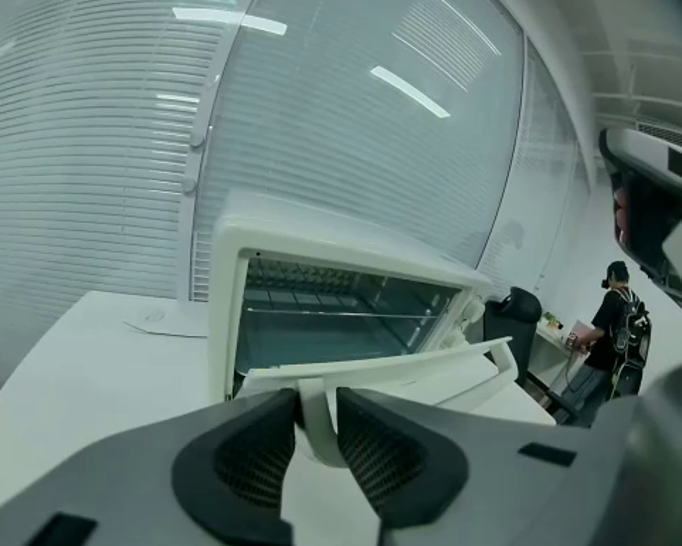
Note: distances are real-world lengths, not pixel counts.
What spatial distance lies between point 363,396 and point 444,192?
71.8 centimetres

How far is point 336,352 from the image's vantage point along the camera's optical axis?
0.324 metres

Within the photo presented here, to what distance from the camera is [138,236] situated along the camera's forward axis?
0.340m

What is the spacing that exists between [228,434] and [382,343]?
0.356 m

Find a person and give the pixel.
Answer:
(606, 329)

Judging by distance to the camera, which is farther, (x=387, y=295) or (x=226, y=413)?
(x=387, y=295)

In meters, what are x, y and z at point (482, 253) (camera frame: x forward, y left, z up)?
(0.854, -0.611, 0.090)

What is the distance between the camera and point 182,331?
0.339 m

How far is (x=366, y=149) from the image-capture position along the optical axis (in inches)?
19.69

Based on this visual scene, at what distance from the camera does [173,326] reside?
338 mm

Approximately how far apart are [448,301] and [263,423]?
33.2cm

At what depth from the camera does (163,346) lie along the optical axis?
28.7 cm

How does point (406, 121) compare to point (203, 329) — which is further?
point (406, 121)

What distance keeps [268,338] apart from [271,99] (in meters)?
0.476

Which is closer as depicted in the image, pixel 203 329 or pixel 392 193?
pixel 203 329

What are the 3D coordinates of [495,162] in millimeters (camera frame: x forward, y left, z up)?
(706, -604, 428)

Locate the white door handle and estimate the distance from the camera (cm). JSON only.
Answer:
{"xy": [319, 417], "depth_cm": 9.7}

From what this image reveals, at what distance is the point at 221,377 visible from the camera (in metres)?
0.192

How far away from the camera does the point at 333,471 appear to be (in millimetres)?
204
